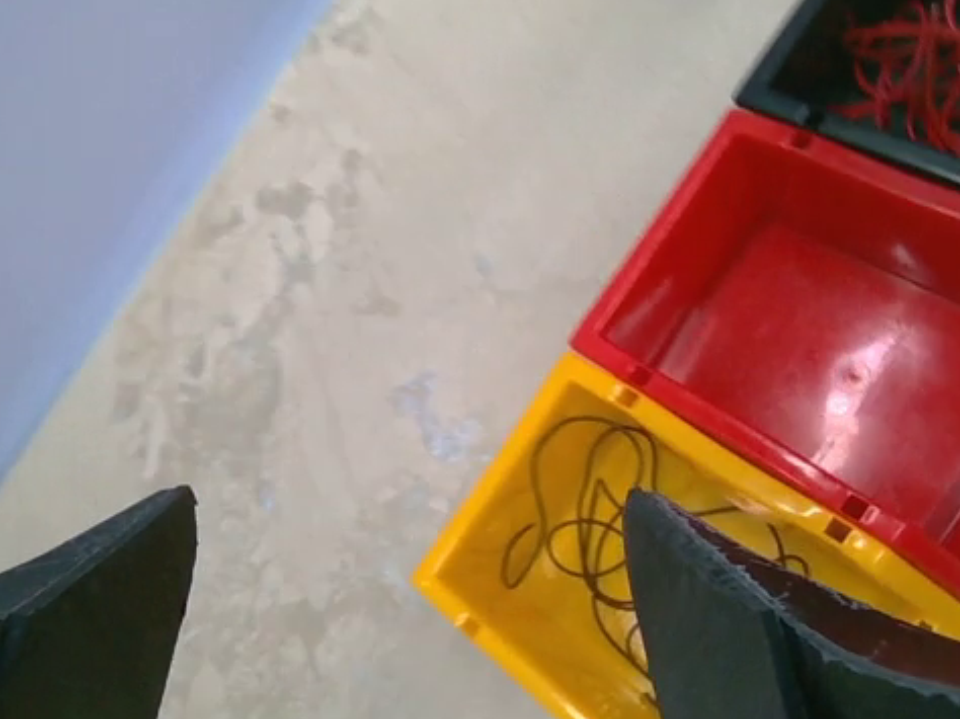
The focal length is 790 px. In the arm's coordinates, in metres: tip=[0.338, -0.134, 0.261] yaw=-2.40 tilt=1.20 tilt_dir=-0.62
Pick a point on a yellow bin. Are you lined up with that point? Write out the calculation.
Yellow bin: pixel (539, 626)
Spot straight below the gripper: (684, 572)
Error right in the picture: about -0.058 m
Error up in the picture: about -0.023 m
Picture right, in the arm's axes = (cos(yaw), sin(yaw)) = (cos(-2.40), sin(-2.40)) = (-0.737, -0.675)
Picture up, in the arm's axes = (-sin(yaw), cos(yaw)) = (0.675, -0.737)
Move = error right * picture right + error up * picture up = -0.058 * (-0.737, -0.675) + (-0.023) * (0.675, -0.737) = (0.027, 0.056) m
Target = tip + move = (0.338, -0.134) + (0.027, 0.056) = (0.365, -0.078) m
Length of the move = sqrt(0.027^2 + 0.056^2) = 0.062 m
Lined up (within 0.02 m)? 0.062 >= 0.02, so no
